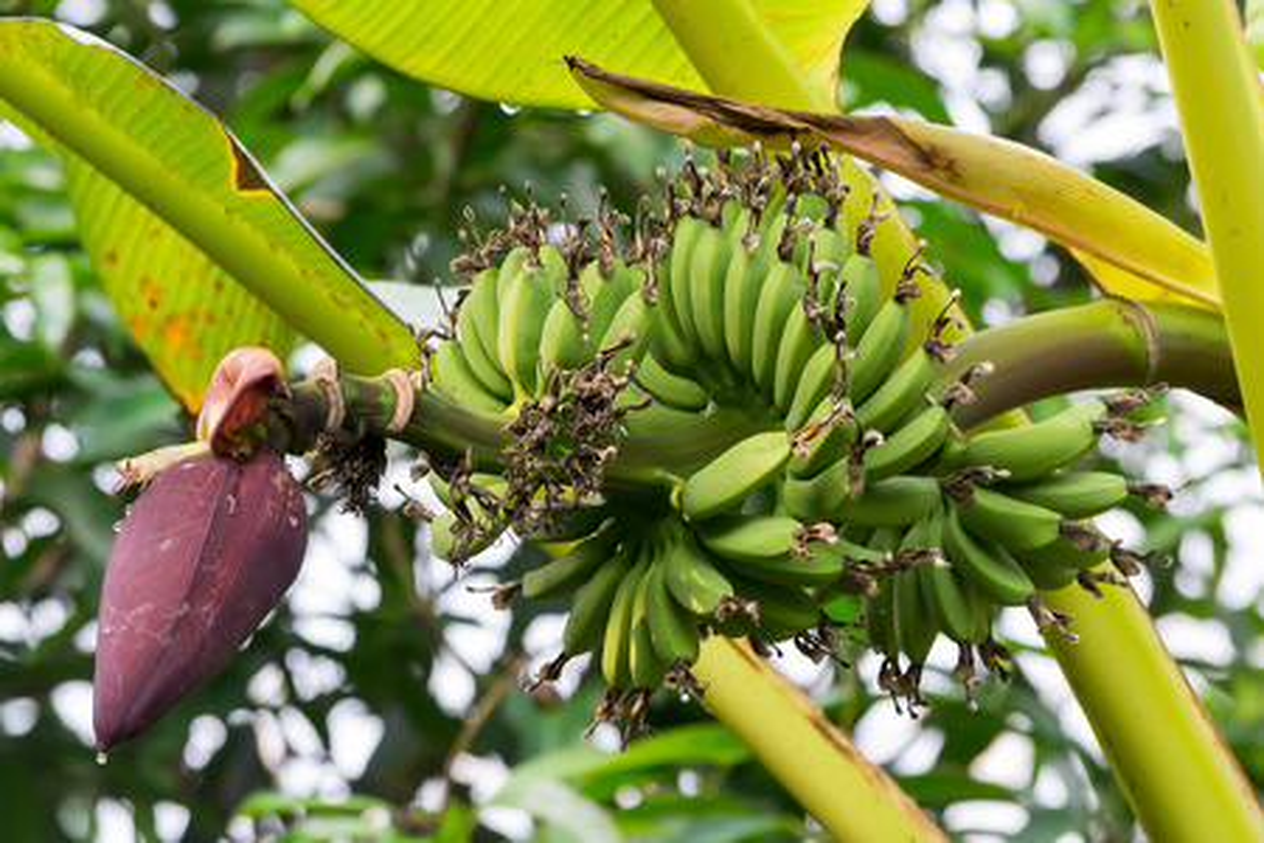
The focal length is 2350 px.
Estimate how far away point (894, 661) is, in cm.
151.5
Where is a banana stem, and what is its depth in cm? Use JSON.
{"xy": [1096, 355], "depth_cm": 150.8}
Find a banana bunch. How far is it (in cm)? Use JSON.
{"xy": [768, 436], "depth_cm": 138.0}
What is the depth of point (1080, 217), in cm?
152.5
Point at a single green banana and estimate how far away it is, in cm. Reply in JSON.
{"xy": [526, 321], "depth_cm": 143.9}
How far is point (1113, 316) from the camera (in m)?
1.530
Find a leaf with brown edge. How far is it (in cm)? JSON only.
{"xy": [945, 172], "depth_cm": 149.0}
